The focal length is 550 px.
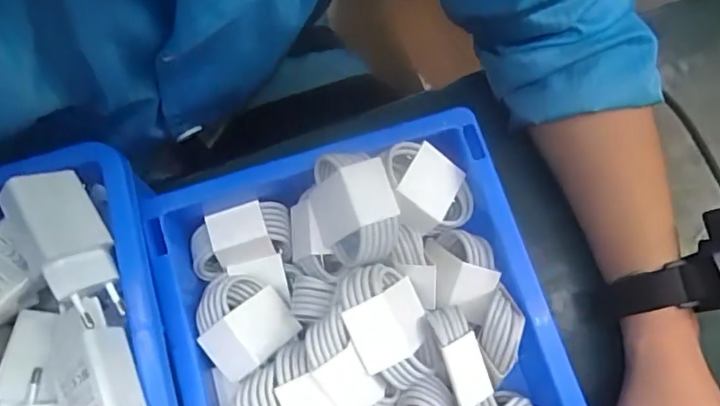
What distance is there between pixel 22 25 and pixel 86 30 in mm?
26

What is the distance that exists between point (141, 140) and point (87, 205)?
73 mm

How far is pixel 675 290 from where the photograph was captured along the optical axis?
0.331 m

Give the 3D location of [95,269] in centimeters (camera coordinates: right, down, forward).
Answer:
(-13.5, 3.4, 27.9)

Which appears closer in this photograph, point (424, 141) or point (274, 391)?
point (274, 391)

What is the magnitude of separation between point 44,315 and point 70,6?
0.535 ft

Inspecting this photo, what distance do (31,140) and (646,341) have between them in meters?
0.372

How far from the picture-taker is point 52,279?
0.263 m

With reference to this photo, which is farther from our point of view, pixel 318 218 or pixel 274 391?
pixel 318 218

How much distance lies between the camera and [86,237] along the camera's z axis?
0.282 meters

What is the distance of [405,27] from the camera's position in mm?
907

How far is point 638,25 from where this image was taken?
351mm

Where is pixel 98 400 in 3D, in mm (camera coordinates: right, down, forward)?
(-121, 91, 253)

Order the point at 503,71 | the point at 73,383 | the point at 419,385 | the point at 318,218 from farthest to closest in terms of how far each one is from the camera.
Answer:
the point at 503,71
the point at 318,218
the point at 419,385
the point at 73,383

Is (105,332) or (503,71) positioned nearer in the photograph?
(105,332)

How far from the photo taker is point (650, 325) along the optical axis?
331mm

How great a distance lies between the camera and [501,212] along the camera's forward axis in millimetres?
329

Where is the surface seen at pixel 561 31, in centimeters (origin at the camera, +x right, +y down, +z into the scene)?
(12.5, -10.6, 34.4)

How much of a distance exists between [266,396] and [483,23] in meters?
0.265

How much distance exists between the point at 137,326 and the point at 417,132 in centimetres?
19.1

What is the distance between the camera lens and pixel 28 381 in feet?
0.914

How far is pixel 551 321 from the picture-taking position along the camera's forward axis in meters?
0.307

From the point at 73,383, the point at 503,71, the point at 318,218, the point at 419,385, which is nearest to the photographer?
the point at 73,383
